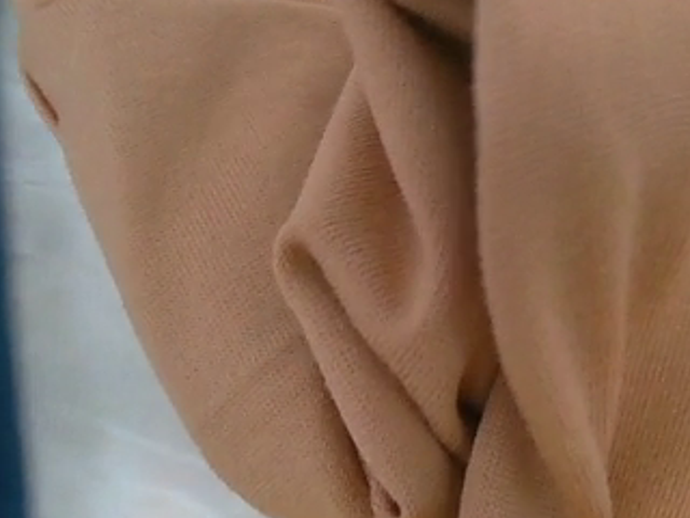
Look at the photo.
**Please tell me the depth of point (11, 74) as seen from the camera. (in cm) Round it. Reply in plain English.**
Point (11, 74) appears at a camera distance of 23cm.

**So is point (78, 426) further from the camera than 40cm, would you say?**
No.

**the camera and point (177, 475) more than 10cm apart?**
Yes.

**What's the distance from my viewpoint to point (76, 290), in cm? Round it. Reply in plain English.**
Point (76, 290) is at a depth of 23cm.

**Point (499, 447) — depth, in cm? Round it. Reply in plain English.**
In camera coordinates, point (499, 447) has a depth of 7cm.

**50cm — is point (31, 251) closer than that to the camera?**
Yes.

